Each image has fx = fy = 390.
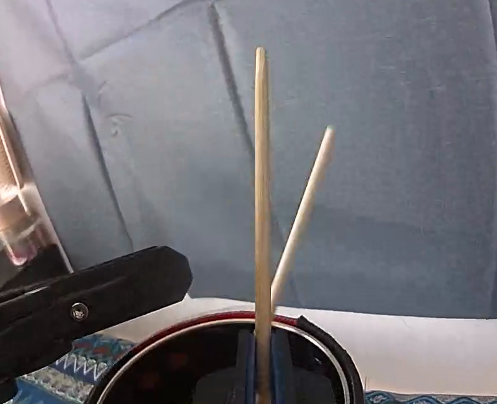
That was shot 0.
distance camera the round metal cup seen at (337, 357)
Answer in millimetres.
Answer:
The camera is 136mm from the round metal cup seen at (337, 357).
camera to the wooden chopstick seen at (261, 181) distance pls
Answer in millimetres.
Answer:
Looks like 151mm.
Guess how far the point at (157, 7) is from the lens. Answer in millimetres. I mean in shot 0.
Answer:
Looks like 316mm.
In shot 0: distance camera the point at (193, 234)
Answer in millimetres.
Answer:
Approximately 418mm.
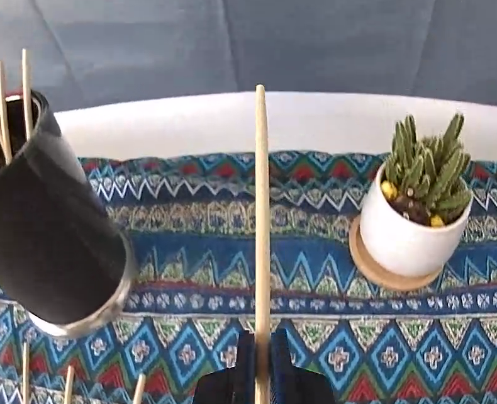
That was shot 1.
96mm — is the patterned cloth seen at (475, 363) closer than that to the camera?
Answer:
no
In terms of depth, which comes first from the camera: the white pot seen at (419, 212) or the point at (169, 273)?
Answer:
Closer: the white pot seen at (419, 212)
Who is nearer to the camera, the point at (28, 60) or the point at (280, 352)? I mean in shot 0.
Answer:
The point at (280, 352) is closer to the camera.
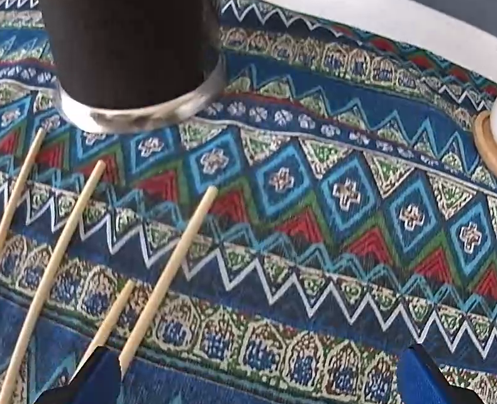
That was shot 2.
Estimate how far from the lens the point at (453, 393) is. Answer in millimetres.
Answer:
It's roughly 79mm from the lens.
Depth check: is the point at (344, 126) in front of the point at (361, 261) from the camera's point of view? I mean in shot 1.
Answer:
no
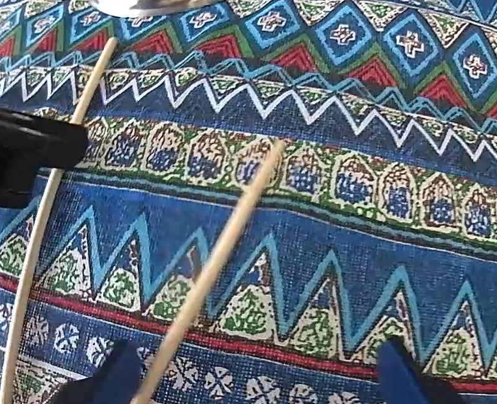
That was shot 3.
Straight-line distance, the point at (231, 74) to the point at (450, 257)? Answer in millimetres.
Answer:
Roughly 122mm.
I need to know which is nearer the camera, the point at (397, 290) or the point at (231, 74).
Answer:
It's the point at (397, 290).
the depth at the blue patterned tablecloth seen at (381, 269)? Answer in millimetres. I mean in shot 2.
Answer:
Estimated at 180mm.
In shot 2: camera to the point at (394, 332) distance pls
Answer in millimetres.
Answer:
The point at (394, 332) sits about 161mm away.
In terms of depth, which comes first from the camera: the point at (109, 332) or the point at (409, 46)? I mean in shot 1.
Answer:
I'd say the point at (109, 332).
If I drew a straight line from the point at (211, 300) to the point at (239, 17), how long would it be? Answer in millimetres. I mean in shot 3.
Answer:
The distance is about 151mm.
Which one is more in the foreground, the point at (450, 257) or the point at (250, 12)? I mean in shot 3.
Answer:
Going with the point at (450, 257).
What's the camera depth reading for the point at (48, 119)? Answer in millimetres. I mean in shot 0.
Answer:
It's about 452mm away.
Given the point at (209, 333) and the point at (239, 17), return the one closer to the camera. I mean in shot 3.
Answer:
The point at (209, 333) is the nearer one.
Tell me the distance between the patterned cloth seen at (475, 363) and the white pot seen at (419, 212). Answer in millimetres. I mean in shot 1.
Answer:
I get 125mm.
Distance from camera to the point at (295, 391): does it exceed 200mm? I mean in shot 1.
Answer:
no
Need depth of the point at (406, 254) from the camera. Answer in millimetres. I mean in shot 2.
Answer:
Roughly 185mm from the viewpoint.
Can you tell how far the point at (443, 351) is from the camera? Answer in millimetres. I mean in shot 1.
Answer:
Around 244mm.
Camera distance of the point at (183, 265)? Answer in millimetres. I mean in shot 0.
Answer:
I'd say 124mm.
